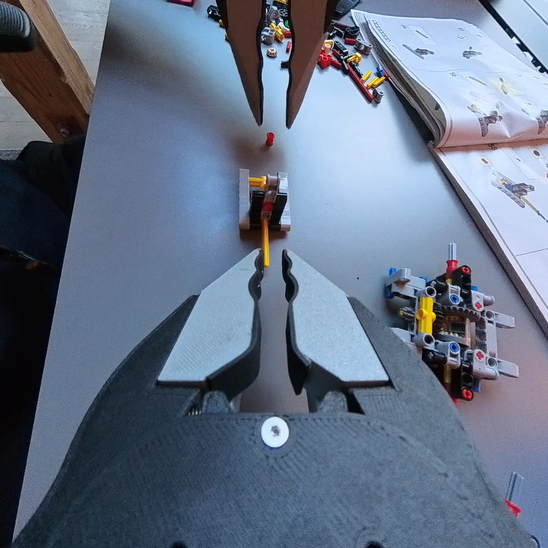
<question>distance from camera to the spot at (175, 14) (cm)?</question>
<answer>Approx. 27.9 centimetres</answer>
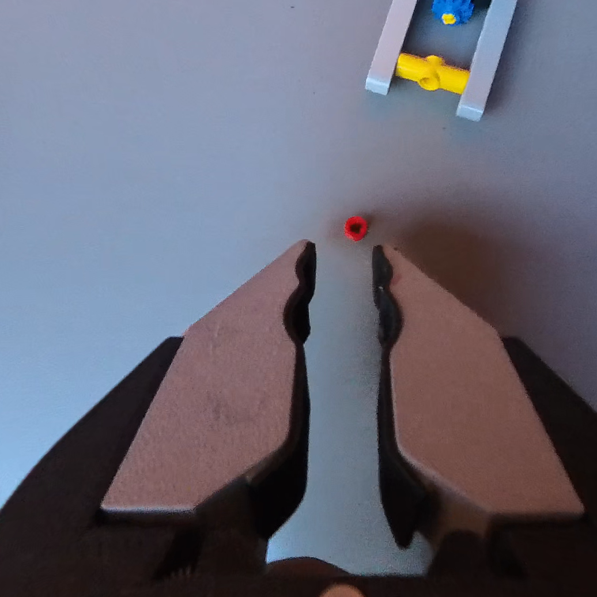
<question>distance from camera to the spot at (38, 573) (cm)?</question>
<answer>Approx. 6.1 centimetres</answer>
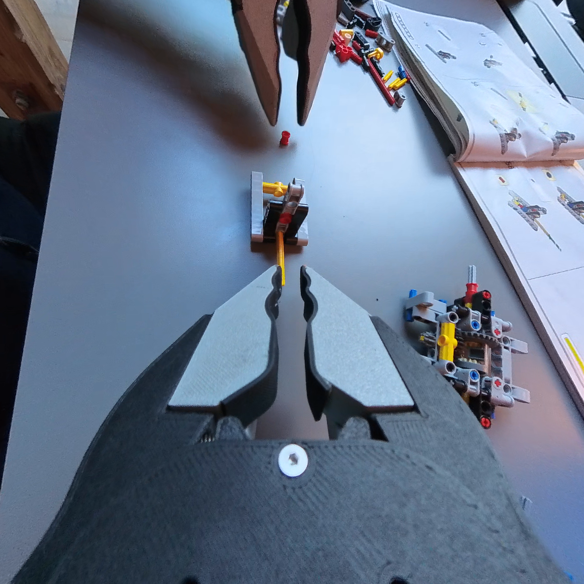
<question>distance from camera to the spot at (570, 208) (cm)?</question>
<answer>Approx. 26.0 centimetres</answer>
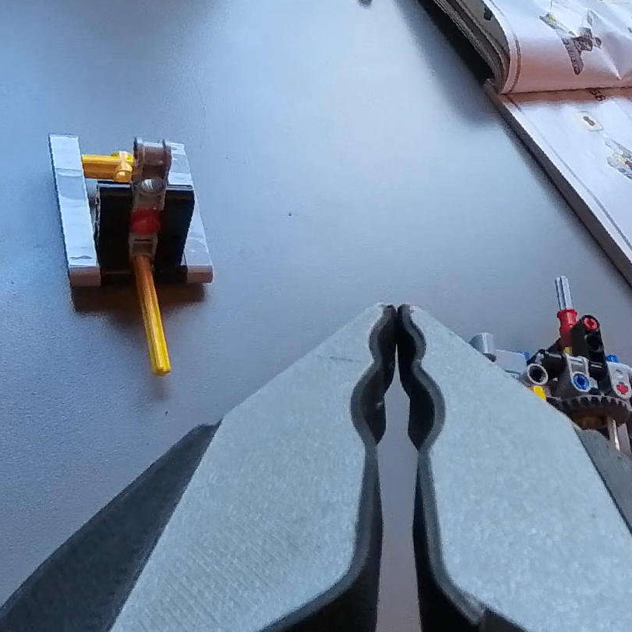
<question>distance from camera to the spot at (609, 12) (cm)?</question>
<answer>Approx. 36.7 centimetres</answer>
